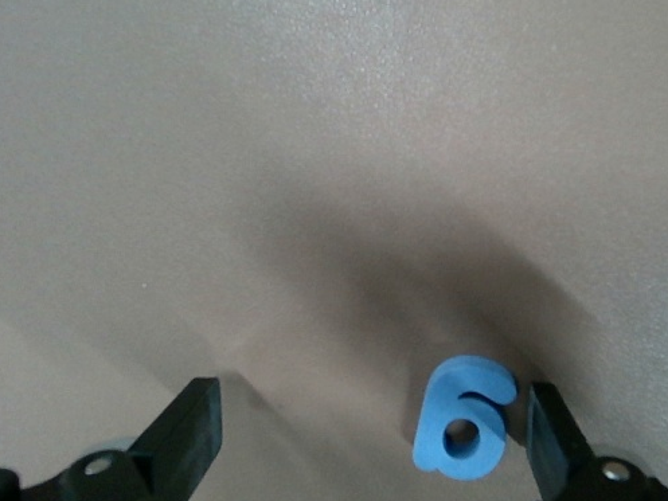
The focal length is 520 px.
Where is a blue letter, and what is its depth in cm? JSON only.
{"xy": [463, 414], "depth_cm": 14.1}
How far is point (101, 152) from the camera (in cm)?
14.7
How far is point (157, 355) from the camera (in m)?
0.15
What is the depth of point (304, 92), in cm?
14.0
